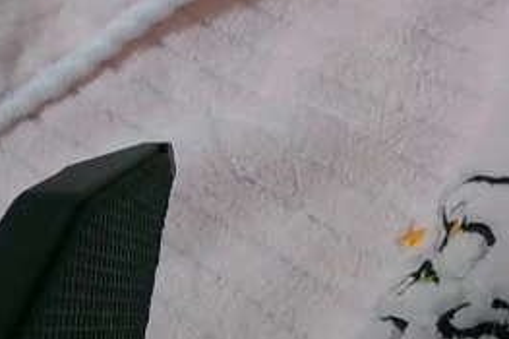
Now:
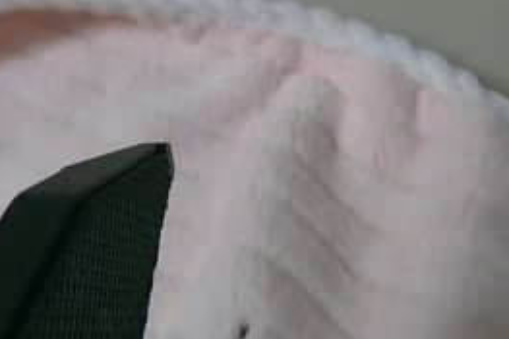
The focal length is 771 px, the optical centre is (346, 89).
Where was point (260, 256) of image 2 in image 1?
out of view
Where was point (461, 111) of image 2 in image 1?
out of view
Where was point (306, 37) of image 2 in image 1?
out of view
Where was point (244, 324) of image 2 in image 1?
out of view
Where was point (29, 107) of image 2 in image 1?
out of view
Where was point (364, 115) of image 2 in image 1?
out of view
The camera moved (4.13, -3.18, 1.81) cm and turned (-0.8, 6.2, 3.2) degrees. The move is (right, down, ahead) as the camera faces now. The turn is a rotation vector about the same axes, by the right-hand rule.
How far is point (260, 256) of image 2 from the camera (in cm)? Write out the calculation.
Match in image 1: out of view, so can't triangulate
Depth ~ 13.9 cm
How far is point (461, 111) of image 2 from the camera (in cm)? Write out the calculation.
Match in image 1: out of view, so can't triangulate
Depth ~ 16.1 cm
